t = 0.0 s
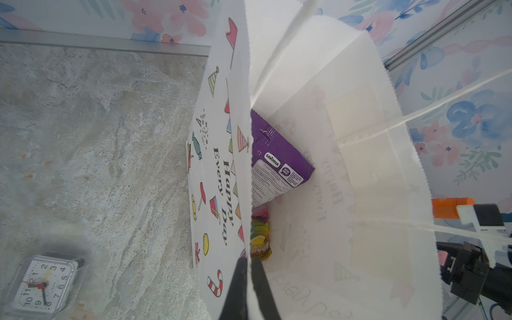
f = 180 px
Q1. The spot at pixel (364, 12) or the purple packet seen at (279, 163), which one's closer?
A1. The purple packet seen at (279, 163)

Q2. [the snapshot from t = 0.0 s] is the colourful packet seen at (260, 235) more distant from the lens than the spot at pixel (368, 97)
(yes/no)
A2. Yes

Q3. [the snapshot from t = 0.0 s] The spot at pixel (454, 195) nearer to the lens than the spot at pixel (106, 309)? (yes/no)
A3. No

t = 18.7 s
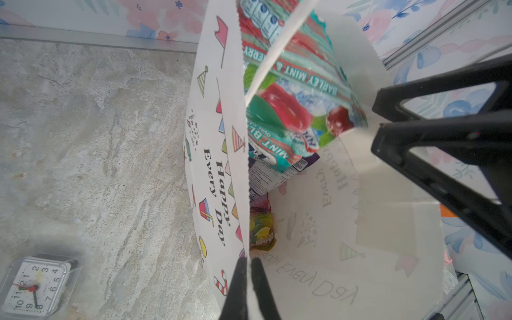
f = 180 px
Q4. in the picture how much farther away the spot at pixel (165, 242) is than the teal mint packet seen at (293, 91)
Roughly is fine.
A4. 176 mm

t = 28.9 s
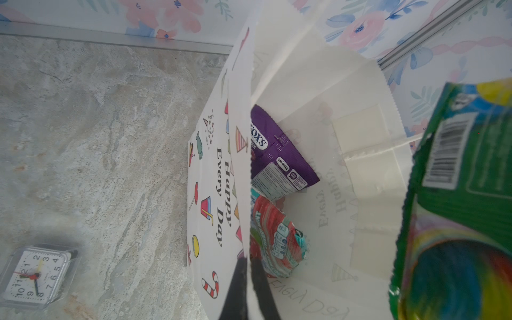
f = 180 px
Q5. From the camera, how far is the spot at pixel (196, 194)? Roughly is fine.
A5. 218 mm

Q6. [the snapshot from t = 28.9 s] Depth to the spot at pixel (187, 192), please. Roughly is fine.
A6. 308 mm

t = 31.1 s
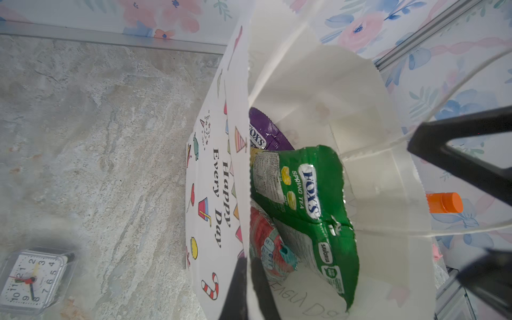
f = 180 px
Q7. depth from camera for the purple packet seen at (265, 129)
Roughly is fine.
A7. 249 mm

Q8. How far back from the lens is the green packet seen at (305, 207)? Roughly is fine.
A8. 153 mm

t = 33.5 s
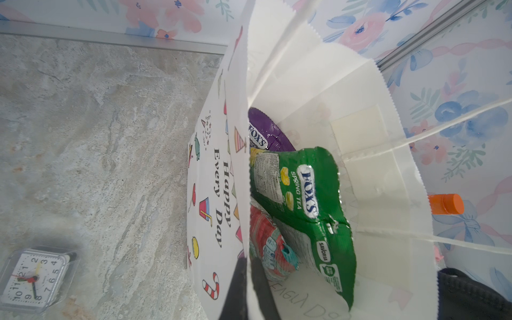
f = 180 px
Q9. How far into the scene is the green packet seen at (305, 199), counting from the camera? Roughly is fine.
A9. 146 mm

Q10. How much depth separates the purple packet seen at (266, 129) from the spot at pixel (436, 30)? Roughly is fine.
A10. 321 mm

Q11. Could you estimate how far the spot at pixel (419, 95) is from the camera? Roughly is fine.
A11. 633 mm

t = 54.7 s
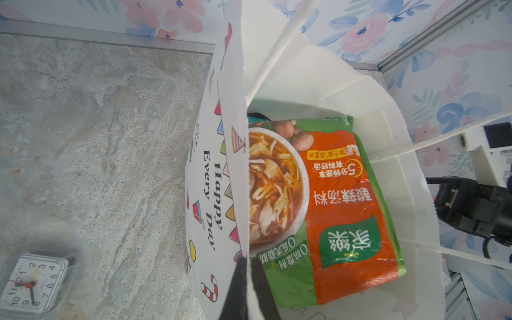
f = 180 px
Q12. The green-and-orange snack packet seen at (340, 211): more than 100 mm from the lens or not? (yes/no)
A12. Yes

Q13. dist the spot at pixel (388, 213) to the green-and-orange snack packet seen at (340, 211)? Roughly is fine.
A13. 37 mm

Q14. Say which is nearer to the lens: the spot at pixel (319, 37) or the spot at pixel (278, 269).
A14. The spot at pixel (278, 269)

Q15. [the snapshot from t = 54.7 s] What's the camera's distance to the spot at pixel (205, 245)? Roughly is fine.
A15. 156 mm

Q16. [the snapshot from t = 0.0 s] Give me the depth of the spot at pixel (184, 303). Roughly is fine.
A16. 287 mm

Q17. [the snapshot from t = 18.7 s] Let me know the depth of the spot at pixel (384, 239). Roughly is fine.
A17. 157 mm

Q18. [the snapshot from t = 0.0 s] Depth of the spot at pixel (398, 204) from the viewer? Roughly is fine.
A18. 141 mm

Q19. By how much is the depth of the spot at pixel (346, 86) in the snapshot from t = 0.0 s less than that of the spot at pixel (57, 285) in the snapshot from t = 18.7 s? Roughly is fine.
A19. 62 mm

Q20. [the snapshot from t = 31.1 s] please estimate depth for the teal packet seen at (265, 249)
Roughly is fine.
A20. 158 mm

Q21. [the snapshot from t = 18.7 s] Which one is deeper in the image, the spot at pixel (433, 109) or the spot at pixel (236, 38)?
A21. The spot at pixel (433, 109)

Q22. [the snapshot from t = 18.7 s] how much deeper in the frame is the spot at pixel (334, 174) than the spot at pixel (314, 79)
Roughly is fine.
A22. 88 mm

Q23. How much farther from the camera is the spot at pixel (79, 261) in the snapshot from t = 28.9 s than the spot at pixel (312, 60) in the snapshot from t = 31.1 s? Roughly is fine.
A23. 114 mm

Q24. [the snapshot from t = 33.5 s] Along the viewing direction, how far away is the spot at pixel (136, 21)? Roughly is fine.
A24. 341 mm

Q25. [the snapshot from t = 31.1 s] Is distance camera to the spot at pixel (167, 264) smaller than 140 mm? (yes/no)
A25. No

